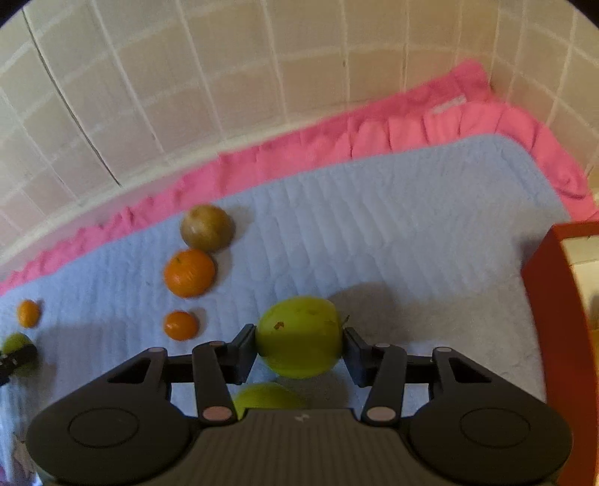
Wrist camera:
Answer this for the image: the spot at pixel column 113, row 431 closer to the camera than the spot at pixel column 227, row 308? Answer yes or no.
Yes
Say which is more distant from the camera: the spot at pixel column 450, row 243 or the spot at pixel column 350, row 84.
The spot at pixel column 350, row 84
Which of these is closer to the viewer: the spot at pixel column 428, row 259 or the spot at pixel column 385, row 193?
The spot at pixel column 428, row 259
